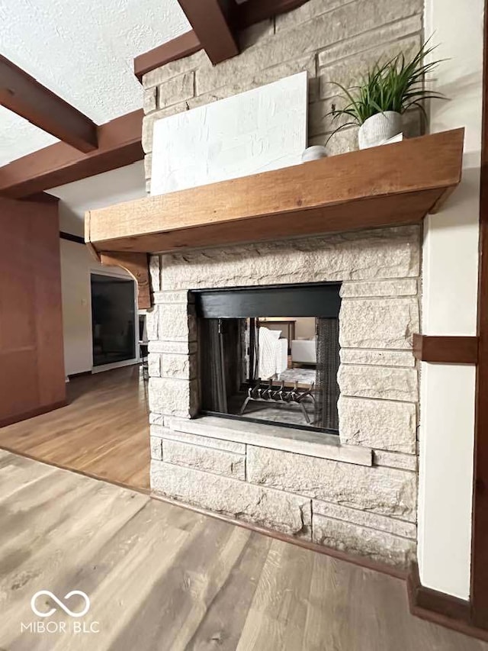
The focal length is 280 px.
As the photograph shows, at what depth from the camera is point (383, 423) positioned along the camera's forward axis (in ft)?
3.60

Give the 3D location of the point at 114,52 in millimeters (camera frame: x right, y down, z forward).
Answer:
(-660, -1393, 1406)

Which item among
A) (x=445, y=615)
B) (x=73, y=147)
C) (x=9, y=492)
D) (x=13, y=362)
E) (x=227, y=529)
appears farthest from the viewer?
(x=13, y=362)

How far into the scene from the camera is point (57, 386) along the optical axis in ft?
10.4

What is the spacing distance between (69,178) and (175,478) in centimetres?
253

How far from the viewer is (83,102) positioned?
5.77 feet

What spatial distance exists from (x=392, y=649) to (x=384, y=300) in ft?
3.79

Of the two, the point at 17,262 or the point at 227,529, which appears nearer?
the point at 227,529

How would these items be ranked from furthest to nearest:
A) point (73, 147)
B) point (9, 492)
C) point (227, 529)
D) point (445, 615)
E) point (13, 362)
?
point (13, 362), point (73, 147), point (9, 492), point (227, 529), point (445, 615)

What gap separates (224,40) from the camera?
122 cm

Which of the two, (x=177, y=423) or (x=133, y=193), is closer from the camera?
(x=177, y=423)

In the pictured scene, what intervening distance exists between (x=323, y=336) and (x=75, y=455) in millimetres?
2053

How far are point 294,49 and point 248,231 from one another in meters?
0.83

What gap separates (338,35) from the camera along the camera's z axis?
3.65 feet

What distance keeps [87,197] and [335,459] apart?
11.5 ft

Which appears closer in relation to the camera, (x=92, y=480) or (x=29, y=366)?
(x=92, y=480)

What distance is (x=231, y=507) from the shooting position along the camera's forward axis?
4.56 feet

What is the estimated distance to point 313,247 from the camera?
118 cm

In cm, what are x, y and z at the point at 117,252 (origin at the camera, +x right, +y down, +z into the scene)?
(-63, -37, 138)

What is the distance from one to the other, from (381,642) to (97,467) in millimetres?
1789

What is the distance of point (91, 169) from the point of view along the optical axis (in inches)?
87.3

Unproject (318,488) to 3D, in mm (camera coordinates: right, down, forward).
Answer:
(327, 717, 1210)

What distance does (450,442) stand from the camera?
941 mm
